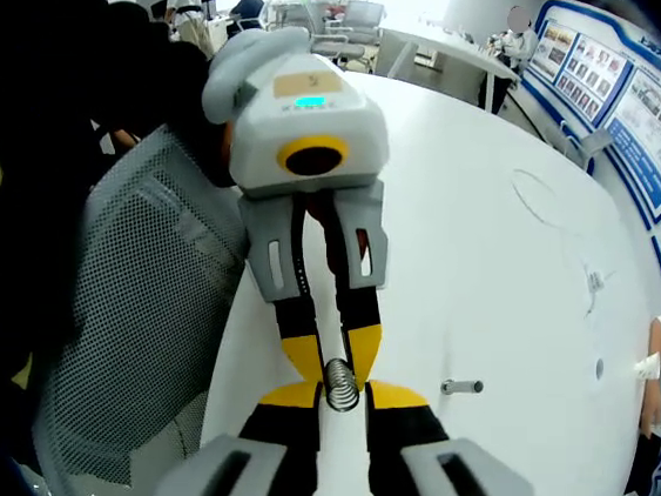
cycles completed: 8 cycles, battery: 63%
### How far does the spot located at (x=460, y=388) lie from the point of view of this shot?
17.3 centimeters

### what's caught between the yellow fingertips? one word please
spring

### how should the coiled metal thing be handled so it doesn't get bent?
grip it gently and avoid squeezing or stretching the coils.

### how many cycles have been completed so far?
8 cycles

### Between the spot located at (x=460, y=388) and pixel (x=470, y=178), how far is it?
33.7 centimeters

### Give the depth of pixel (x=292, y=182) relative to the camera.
12.7 centimeters

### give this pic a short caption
yellow-tipped grippers over a white table

